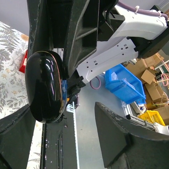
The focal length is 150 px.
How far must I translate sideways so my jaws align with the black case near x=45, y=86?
0.012m left

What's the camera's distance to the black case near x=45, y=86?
0.096m

